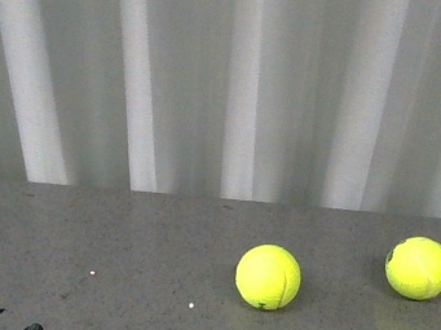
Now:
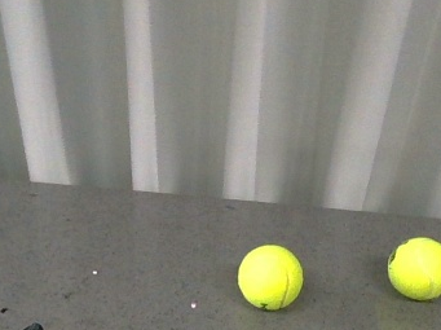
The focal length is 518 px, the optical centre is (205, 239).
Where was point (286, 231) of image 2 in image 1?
[284, 230]
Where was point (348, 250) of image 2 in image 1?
[346, 250]
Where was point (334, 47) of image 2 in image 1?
[331, 46]
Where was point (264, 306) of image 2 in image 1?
[262, 305]
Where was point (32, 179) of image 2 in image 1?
[30, 179]
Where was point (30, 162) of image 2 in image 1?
[27, 162]
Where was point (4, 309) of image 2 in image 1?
[1, 310]
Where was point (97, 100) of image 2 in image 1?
[95, 100]
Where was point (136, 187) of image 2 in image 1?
[134, 186]
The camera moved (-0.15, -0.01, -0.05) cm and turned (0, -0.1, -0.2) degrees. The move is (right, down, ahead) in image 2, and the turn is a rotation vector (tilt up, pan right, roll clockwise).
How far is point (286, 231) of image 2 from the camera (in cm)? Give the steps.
Match in image 1: (284, 230)
Lens distortion: small
Without the rotation = (284, 230) rotated by (0, 0.1, 0.2) degrees = (285, 230)
Parallax in x = 285 - 286 = -1 px, too small to triangulate
Depth by eye ≈ 68.9 cm
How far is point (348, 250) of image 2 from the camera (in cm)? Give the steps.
Match in image 1: (346, 250)
Lens distortion: small
Without the rotation = (346, 250) rotated by (0, 0.1, 0.2) degrees = (347, 250)
Parallax in x = 347 - 348 = -1 px, too small to triangulate
Depth by eye ≈ 65.6 cm
